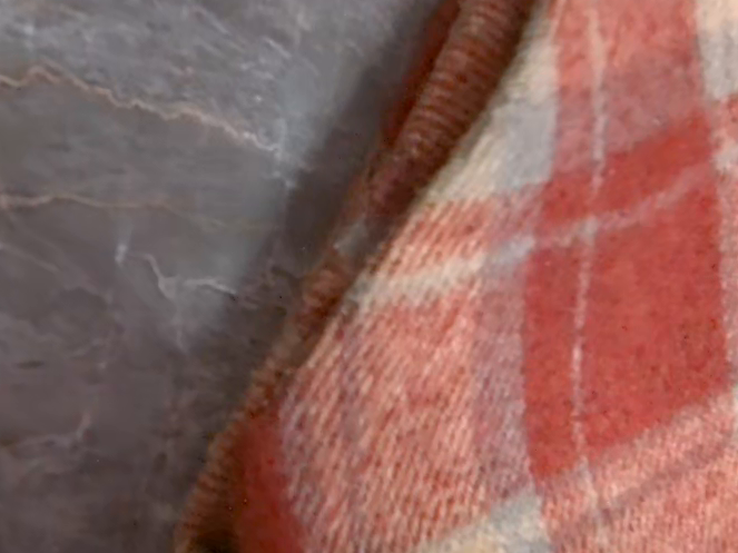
From the viewpoint of this photo, the spot at (695,396) is fourteen centimetres away.
Measured from the camera, the spot at (202,519) is eleven centimetres away.
The distance between the lens and the spot at (573,132) is twelve centimetres.
The spot at (525,76) sits twelve centimetres from the camera.
The spot at (97,353) sits ten centimetres from the camera.
In the real scene, the spot at (202,519) and the spot at (588,129) are separated by eight centimetres, point to point.
Taking depth into account, the spot at (509,125) and the spot at (97,353) are seven centimetres apart.
